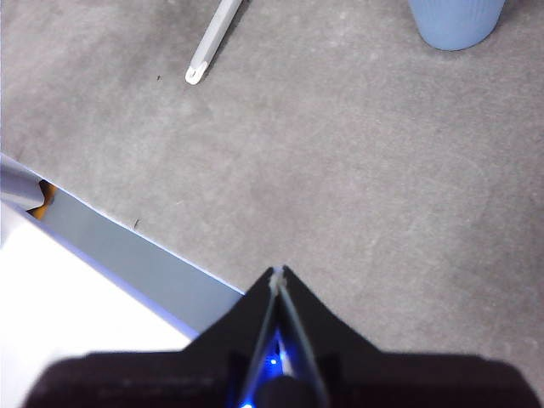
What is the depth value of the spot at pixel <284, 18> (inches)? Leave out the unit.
14
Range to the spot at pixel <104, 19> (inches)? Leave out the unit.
19
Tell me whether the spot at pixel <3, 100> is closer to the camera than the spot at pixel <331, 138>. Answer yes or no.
no
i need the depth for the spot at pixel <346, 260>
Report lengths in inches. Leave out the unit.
11
